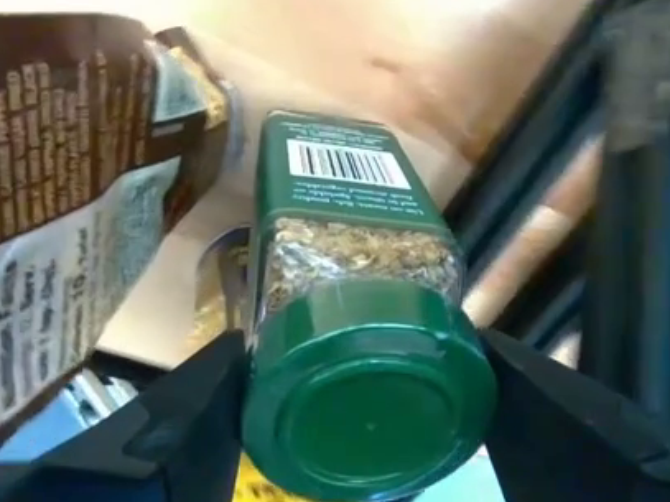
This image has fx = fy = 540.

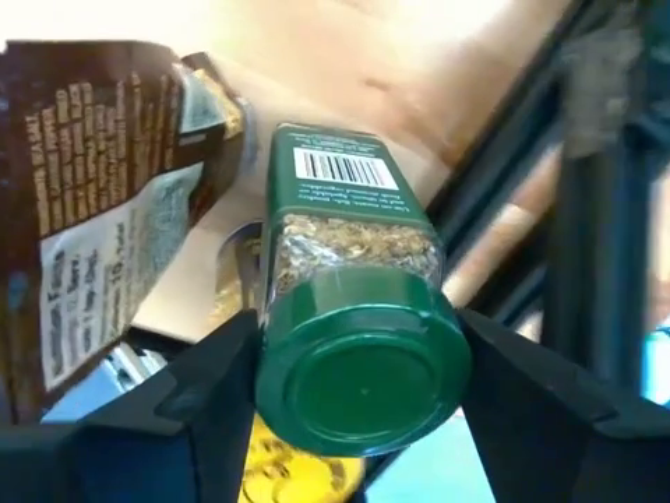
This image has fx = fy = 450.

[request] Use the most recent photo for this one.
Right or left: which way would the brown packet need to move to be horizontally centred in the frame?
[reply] Right.
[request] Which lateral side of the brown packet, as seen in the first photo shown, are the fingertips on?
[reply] Right.
